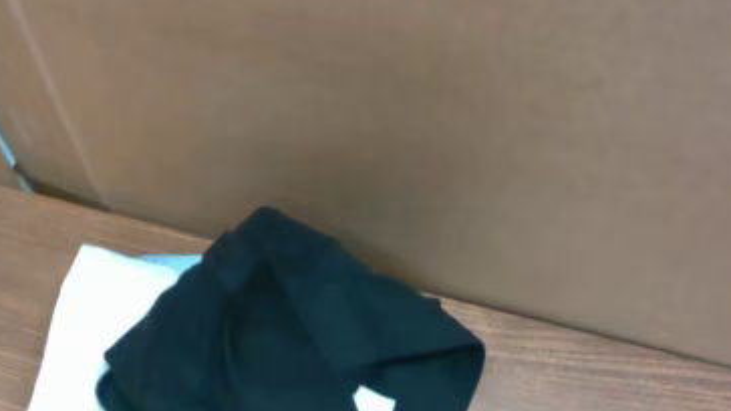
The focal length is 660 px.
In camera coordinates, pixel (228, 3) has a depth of 0.370 meters.
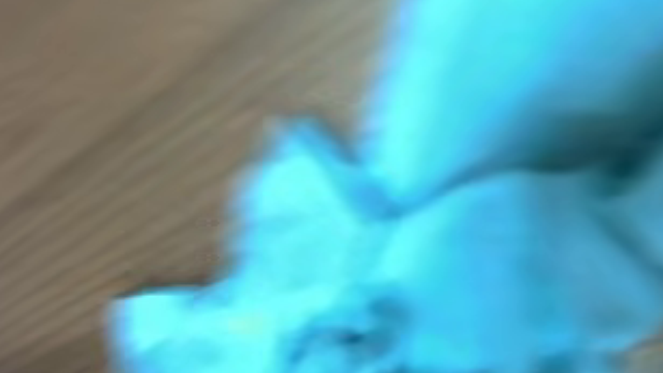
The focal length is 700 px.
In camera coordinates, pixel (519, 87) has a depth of 0.240 meters.
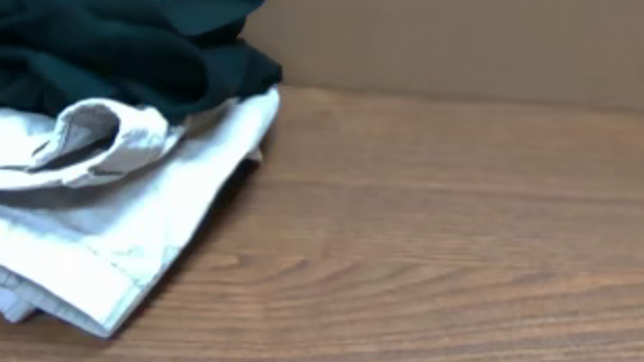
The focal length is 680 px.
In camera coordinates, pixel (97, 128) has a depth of 0.343 meters.
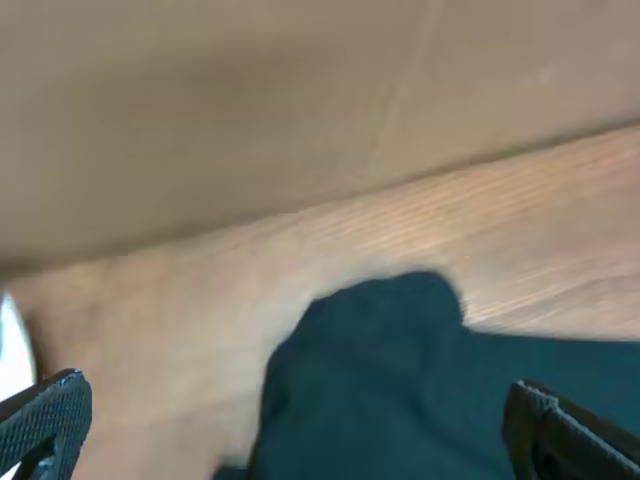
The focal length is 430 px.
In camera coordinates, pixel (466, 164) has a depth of 0.478 meters.
